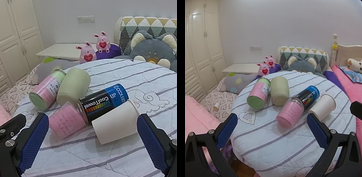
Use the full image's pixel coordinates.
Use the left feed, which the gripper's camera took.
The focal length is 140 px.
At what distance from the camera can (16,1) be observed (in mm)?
1512

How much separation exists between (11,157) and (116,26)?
4.077 ft

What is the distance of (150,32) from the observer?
0.94m

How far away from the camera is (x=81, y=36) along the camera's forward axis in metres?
1.61

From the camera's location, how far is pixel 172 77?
1.295 ft

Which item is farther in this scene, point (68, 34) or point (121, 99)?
point (68, 34)

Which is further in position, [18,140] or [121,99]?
[121,99]

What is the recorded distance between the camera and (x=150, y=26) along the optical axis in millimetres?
941

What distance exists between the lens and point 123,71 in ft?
1.59

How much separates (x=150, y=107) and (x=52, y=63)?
121.2cm

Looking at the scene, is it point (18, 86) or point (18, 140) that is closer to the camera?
point (18, 140)

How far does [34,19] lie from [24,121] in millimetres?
2178

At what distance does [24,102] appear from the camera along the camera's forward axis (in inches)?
17.02

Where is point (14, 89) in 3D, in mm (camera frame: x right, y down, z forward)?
(-850, 24, 1410)

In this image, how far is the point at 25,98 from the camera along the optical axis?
453mm

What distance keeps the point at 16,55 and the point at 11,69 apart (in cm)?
21.9

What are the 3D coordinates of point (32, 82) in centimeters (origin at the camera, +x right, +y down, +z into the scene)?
(-61.6, -6.4, 142.1)

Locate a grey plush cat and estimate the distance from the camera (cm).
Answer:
(157, 52), 84.3 cm
